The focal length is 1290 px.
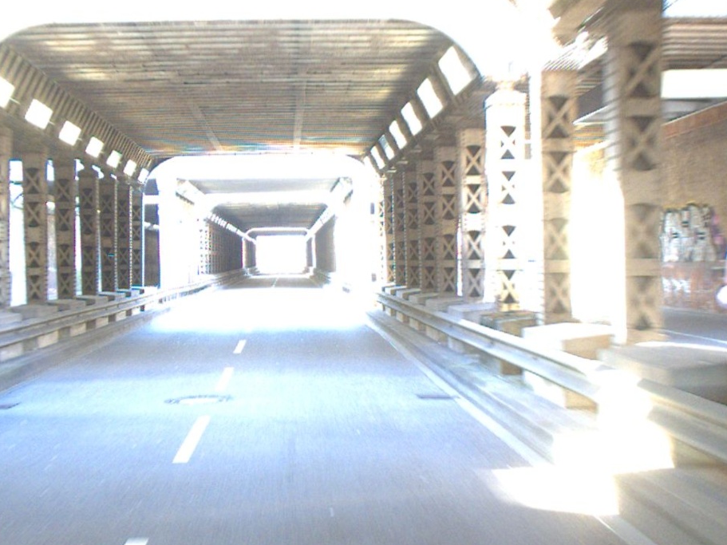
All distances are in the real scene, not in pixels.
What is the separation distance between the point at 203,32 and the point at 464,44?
3862 mm

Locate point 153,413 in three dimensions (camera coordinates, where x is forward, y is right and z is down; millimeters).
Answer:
(13478, -2207, 1412)

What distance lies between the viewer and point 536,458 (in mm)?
10404

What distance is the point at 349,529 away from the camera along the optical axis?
7536mm

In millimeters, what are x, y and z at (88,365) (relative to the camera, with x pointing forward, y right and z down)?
(20241, -4348, 1397)

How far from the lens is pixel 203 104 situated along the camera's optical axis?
27.9 metres

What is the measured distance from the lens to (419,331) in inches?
946

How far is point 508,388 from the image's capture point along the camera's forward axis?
44.9 feet

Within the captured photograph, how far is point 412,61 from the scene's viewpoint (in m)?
22.3

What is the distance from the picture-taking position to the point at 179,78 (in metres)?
23.6

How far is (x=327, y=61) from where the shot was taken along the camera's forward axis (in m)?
22.1

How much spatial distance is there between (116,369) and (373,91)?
9.23 meters

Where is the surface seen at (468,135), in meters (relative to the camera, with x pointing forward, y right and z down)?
(21.08, 1.70, -2.14)

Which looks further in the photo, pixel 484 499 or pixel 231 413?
pixel 231 413

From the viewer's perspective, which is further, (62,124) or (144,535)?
(62,124)

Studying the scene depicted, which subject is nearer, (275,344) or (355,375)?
(355,375)

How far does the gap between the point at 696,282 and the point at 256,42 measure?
1315 centimetres

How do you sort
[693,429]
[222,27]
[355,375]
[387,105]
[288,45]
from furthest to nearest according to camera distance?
[387,105] > [288,45] > [222,27] > [355,375] > [693,429]

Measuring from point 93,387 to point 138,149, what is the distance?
20.9 metres

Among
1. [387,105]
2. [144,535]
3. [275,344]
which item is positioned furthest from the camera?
[387,105]

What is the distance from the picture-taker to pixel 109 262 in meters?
33.9

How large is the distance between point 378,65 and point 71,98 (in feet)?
21.7

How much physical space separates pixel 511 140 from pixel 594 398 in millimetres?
6370
